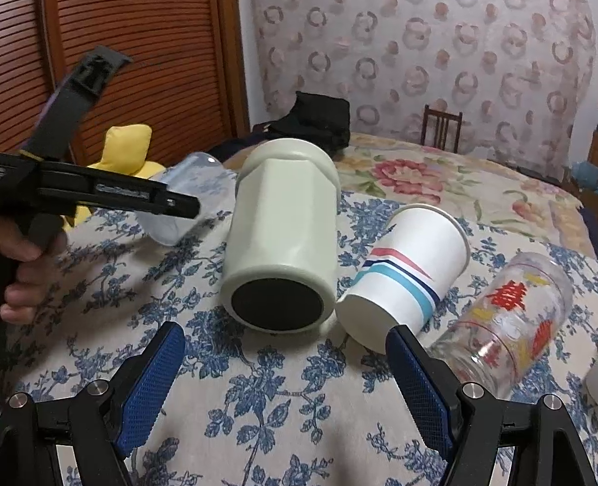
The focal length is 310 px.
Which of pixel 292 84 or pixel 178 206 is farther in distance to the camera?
pixel 292 84

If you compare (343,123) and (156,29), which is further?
(343,123)

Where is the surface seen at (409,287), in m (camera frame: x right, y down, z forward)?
(0.061, 0.024, 0.160)

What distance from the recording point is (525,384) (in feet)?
0.48

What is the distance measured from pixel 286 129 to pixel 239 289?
1.07 meters

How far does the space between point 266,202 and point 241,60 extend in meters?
2.02

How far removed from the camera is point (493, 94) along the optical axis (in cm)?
141.6

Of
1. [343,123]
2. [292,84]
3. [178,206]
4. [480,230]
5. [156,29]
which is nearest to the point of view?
[178,206]

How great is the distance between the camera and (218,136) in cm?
120.6

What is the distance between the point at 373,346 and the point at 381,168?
964mm

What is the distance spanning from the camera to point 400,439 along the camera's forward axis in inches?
5.35

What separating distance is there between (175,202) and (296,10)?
2.05 meters

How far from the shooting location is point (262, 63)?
1931mm

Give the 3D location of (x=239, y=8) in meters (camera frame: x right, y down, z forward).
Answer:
(-0.384, -1.612, 1.614)

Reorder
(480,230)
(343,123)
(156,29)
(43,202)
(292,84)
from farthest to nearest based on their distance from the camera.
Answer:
(292,84) > (343,123) > (156,29) > (480,230) > (43,202)

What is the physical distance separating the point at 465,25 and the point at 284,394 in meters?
2.01

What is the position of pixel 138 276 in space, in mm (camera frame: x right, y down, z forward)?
(-142, 30, 244)

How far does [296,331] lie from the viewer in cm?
19.3

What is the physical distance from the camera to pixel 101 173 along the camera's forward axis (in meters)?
0.14

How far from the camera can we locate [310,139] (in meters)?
1.09

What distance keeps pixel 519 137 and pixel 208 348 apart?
80.71 inches

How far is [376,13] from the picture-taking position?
1.44 metres

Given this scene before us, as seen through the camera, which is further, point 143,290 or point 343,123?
point 343,123
